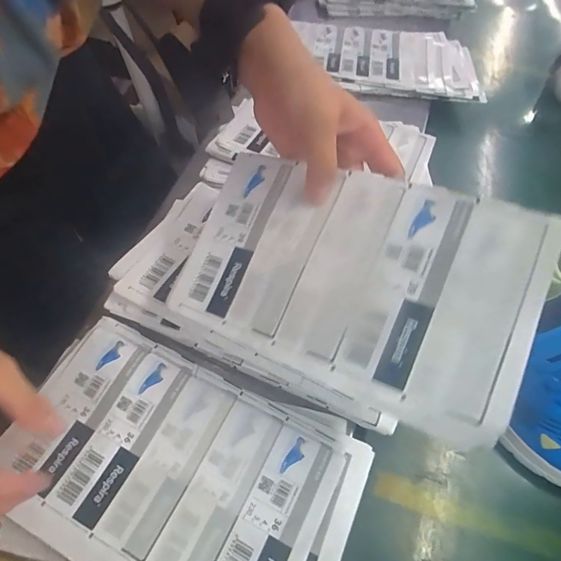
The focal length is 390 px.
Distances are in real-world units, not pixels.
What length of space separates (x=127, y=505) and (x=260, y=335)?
0.525 ft

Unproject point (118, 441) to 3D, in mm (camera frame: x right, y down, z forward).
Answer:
(-126, 126, 298)

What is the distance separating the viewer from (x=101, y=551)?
25.9 centimetres

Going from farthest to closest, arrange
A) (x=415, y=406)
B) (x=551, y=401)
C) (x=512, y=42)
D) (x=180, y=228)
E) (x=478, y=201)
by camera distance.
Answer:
(x=512, y=42), (x=180, y=228), (x=551, y=401), (x=478, y=201), (x=415, y=406)

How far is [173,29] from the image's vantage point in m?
0.301

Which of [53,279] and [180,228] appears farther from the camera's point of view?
[53,279]

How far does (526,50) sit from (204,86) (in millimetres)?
1524

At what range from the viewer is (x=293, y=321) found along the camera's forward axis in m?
0.254

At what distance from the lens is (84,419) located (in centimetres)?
30.5

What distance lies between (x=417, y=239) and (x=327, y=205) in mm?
66

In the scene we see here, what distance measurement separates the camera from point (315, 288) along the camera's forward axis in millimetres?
258

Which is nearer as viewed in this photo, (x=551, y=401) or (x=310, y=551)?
(x=310, y=551)

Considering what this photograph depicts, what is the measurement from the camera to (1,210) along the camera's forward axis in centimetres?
42.0

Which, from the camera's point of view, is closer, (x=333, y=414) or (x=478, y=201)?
(x=478, y=201)

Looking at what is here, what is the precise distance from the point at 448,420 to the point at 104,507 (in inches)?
9.65

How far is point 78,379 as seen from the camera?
1.051ft

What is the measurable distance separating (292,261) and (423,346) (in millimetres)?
102

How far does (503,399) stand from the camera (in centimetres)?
21.0

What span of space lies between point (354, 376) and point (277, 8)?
249 mm

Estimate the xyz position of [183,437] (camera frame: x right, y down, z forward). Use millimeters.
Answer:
(-76, 124, 300)

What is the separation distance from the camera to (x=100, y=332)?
33.8 centimetres

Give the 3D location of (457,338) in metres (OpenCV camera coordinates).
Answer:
(0.101, 0.034, 0.221)

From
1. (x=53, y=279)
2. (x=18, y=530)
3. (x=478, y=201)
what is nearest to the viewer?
(x=478, y=201)
